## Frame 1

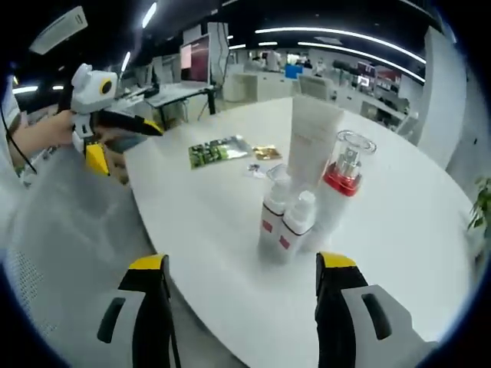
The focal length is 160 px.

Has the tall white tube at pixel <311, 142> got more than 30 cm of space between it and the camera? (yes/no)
No.
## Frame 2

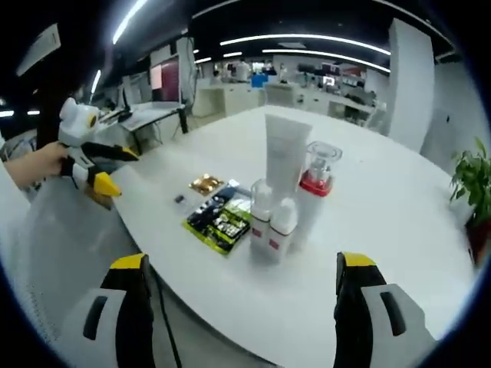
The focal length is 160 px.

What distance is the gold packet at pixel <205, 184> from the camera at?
39.0 cm.
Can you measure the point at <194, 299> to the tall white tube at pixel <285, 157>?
23.1 cm.
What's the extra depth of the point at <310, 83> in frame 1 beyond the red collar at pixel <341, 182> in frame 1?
145.8 cm.
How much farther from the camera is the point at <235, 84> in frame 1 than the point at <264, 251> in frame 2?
273.1 cm.
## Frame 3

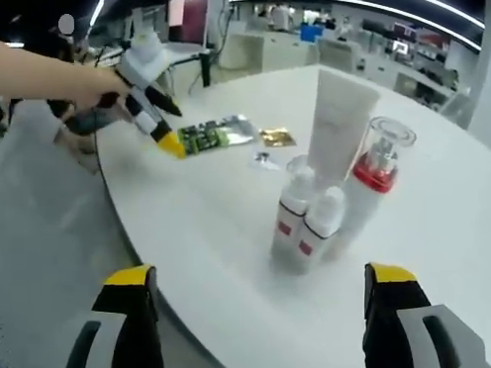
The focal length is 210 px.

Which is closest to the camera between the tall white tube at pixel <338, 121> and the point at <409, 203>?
The tall white tube at pixel <338, 121>.
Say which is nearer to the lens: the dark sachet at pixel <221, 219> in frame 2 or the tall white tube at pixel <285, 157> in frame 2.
The tall white tube.
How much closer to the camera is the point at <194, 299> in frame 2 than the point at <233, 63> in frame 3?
291.6 cm.
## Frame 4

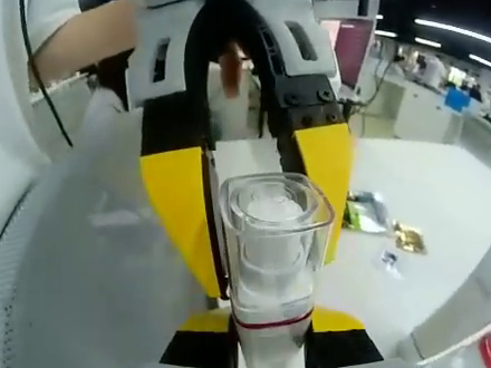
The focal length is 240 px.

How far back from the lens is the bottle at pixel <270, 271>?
6.0 cm.
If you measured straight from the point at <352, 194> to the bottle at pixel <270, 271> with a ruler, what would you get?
42.2 cm.
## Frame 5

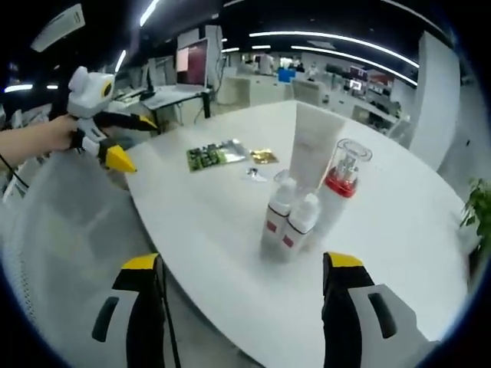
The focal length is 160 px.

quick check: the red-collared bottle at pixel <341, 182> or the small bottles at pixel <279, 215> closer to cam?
The red-collared bottle.
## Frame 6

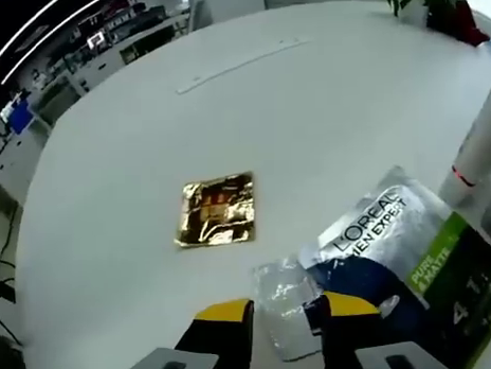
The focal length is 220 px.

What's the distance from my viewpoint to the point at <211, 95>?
30.9 cm.
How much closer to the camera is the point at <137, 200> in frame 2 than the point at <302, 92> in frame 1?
139.7 cm.
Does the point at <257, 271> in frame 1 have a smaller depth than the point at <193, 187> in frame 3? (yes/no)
Yes.
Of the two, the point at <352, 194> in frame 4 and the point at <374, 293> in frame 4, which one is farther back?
The point at <352, 194> in frame 4.
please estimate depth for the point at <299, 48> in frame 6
37.4 cm.
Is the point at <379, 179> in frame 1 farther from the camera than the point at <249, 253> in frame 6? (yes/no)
Yes.
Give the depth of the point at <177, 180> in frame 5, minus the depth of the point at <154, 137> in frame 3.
7.3 cm.
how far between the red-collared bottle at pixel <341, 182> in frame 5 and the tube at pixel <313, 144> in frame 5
5.4 cm.
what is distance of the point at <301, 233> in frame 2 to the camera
21.9 cm.
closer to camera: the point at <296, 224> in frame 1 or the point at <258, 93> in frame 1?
The point at <296, 224> in frame 1.
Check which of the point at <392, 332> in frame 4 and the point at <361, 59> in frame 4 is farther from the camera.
The point at <361, 59> in frame 4.
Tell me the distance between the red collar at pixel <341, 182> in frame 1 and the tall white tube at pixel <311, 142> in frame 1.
5.3 cm.
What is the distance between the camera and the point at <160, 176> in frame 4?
7.0 cm.
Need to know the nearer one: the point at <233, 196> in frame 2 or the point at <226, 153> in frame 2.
The point at <233, 196> in frame 2.
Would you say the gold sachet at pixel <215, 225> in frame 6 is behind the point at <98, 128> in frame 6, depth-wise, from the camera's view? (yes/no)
No.
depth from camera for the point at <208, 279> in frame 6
14.7 cm.
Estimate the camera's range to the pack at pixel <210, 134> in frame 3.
43.1 cm.
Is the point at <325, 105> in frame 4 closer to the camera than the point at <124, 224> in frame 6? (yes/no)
Yes.
